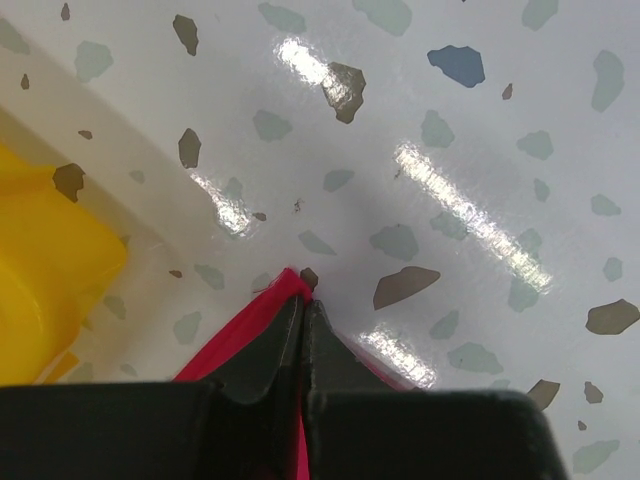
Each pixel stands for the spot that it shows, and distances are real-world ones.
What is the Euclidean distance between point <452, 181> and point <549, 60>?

about 4.8 cm

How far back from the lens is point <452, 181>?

about 13.7 cm

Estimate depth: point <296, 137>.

about 13.7 cm

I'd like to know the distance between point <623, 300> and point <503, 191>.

about 6.3 cm

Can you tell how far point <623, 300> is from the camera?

about 14.3 cm

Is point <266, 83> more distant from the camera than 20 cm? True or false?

false

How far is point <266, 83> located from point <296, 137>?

about 2.1 cm

